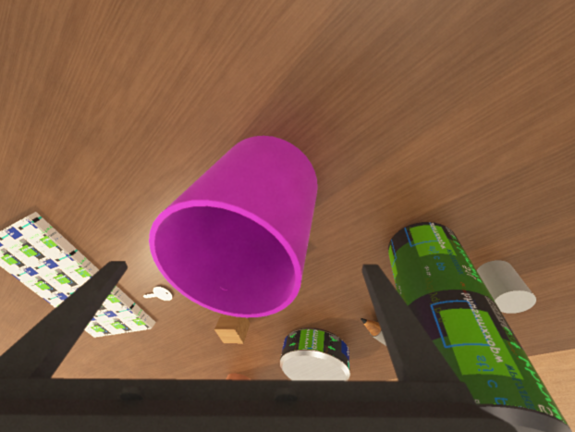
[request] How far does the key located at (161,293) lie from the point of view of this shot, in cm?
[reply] 32.5 cm.
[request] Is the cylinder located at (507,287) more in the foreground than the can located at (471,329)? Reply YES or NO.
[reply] NO.
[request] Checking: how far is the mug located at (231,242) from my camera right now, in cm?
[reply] 19.9 cm.
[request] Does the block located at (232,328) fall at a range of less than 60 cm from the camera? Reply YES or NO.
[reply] YES.
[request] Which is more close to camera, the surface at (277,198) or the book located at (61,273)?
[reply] The surface at (277,198).
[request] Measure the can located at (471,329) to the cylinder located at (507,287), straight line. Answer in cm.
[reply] 10.1 cm.
